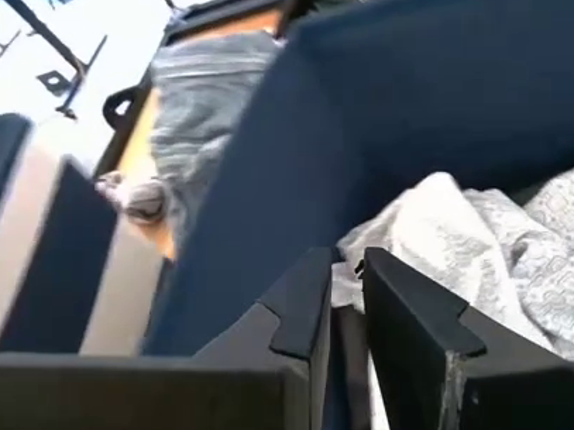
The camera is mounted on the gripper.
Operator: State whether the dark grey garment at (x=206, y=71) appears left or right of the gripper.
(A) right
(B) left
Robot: (B) left
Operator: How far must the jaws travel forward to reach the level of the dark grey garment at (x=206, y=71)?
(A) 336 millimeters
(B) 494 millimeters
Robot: (A) 336 millimeters
